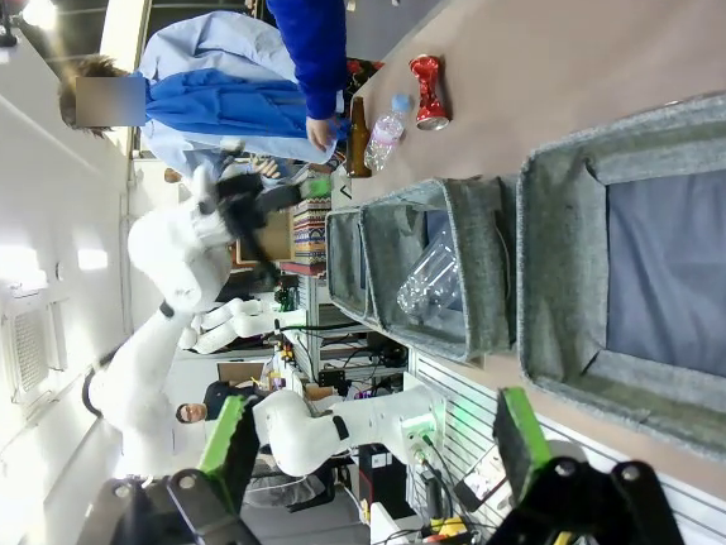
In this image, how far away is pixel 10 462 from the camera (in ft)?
6.101

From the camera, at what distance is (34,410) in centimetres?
235.4

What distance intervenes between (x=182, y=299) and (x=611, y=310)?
2.013 ft

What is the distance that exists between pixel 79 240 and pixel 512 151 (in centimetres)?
409.1

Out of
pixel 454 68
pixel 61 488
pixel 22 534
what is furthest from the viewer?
pixel 61 488

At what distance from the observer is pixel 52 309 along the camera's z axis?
2816 mm

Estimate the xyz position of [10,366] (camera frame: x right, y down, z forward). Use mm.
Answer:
(-2102, 560, 2115)

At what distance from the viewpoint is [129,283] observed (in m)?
5.076

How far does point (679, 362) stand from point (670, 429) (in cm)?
8.4

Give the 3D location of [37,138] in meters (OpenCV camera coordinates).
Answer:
(-2.453, -1.003, 2.722)

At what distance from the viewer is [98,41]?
3594 mm

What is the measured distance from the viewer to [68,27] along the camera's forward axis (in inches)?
134.52

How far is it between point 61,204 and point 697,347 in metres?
4.079

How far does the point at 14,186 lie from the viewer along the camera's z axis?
2380mm

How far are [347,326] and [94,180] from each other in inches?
130.15

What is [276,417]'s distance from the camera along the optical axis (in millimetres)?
954

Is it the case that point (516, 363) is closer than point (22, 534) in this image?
Yes

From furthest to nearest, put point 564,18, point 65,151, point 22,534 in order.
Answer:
point 65,151 > point 22,534 > point 564,18

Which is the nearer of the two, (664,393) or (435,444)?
(664,393)

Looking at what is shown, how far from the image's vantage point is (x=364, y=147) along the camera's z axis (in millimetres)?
1032

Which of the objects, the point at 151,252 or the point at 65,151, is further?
the point at 65,151

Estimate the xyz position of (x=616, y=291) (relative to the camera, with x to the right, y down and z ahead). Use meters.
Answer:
(0.239, 0.018, 0.386)

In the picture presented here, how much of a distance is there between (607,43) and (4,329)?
9.779 ft
